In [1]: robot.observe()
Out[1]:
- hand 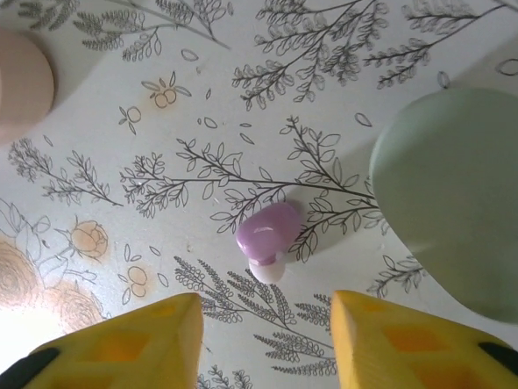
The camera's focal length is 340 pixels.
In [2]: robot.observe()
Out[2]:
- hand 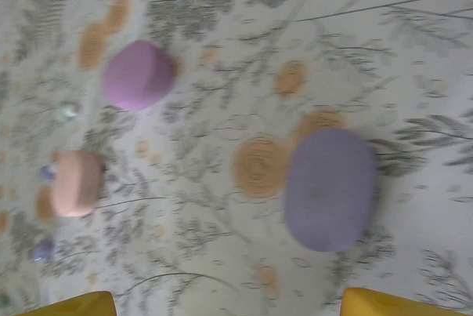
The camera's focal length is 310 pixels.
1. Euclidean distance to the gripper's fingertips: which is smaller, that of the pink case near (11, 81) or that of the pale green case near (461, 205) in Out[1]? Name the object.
the pale green case
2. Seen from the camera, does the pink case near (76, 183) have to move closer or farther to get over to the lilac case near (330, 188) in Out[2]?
closer
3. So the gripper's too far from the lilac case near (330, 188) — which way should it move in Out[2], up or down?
up
